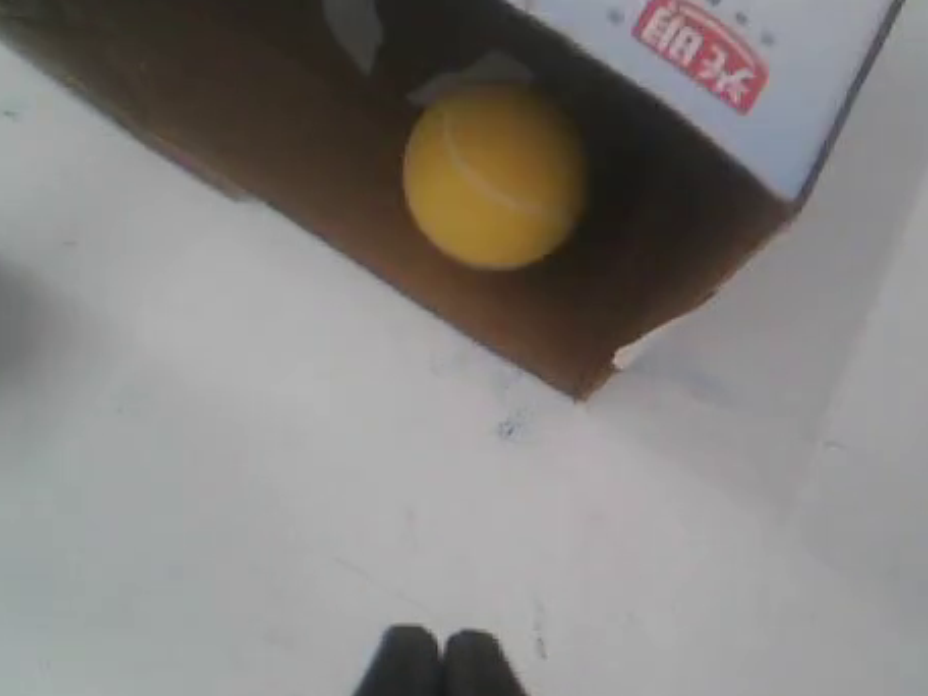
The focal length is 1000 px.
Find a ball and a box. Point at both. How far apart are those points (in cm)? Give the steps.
Ball: at (495, 165), depth ≈ 29.7 cm
Box: at (709, 100), depth ≈ 21.7 cm
Gap across the image ≈ 4.2 cm
Depth gap = 29.7 - 21.7 = 8.0 cm
Straight-line distance = sqrt(gap across the image^2 + depth gap^2) = sqrt(4.2^2 + 8.0^2) = 9.0 cm
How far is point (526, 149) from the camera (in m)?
0.299
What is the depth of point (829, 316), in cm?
37.9
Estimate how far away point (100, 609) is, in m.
0.275
